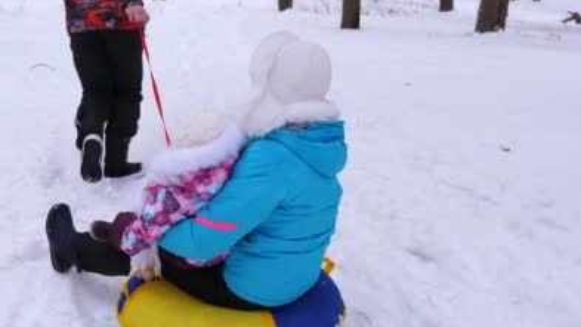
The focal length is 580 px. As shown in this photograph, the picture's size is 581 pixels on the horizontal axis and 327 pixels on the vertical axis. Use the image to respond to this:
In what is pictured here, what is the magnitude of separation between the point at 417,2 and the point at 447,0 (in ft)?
14.9

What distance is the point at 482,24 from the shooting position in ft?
42.6

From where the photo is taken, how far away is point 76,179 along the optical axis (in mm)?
3982

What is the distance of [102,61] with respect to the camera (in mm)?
3675

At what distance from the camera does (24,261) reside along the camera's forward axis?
9.41 ft

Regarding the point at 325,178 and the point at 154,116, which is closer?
the point at 325,178

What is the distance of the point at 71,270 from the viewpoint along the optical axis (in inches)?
109

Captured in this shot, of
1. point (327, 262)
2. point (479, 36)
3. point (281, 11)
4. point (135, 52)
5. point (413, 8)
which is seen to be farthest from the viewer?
point (413, 8)

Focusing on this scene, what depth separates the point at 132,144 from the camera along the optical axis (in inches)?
189

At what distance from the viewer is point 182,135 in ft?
6.96

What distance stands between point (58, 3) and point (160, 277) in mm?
18698

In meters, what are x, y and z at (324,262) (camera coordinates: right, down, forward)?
(0.16, 0.47, 2.78)

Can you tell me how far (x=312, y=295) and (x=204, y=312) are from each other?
46 cm

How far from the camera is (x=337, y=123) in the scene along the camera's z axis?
84.7 inches

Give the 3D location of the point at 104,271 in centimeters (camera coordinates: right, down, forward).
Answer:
(-85, 49, 264)

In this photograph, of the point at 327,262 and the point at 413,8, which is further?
the point at 413,8

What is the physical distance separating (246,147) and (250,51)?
7.25 meters

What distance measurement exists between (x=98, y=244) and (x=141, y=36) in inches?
61.3

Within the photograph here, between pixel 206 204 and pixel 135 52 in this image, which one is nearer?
pixel 206 204

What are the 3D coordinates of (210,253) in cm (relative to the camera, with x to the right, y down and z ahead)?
(-29, 33, 210)

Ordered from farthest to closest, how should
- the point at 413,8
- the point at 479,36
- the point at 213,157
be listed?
the point at 413,8, the point at 479,36, the point at 213,157

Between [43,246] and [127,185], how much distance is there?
98 cm

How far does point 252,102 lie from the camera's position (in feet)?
6.96
